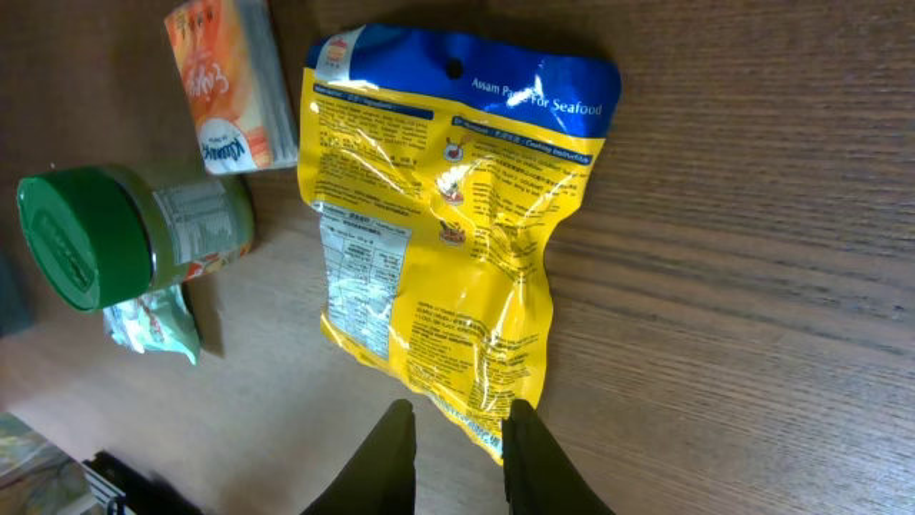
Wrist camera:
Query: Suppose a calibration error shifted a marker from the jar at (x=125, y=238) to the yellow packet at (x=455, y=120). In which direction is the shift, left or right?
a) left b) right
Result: b
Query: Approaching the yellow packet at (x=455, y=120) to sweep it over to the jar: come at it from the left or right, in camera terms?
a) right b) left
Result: a
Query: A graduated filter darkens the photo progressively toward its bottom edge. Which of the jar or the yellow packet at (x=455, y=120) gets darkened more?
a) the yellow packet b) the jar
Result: b
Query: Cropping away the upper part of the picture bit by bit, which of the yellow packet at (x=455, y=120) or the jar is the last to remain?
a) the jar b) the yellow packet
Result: a
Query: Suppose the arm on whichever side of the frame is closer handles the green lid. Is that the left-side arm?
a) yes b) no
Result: a
